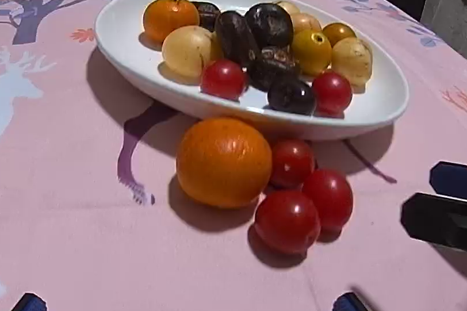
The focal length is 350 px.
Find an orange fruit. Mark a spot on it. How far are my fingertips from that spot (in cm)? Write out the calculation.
Where the fingertips would meet: pixel (187, 292), depth ≈ 13.1 cm
Orange fruit: pixel (224, 157), depth ≈ 15.5 cm
Ahead = object depth - fingertip depth = 15.5 - 13.1 = 2.4 cm
Right of the fingertips ≈ 1.6 cm
Down from the fingertips ≈ -5.4 cm
Distance = sqrt(ahead^2 + right^2 + down^2) = sqrt(2.4^2 + 1.6^2 + (-5.4)^2) = 6.1 cm
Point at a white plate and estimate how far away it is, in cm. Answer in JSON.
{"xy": [122, 25], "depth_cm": 26.7}
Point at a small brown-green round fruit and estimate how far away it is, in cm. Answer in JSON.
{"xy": [310, 48], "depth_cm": 24.7}
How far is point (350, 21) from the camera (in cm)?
41.9
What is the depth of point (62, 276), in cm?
14.6
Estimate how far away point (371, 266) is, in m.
0.165
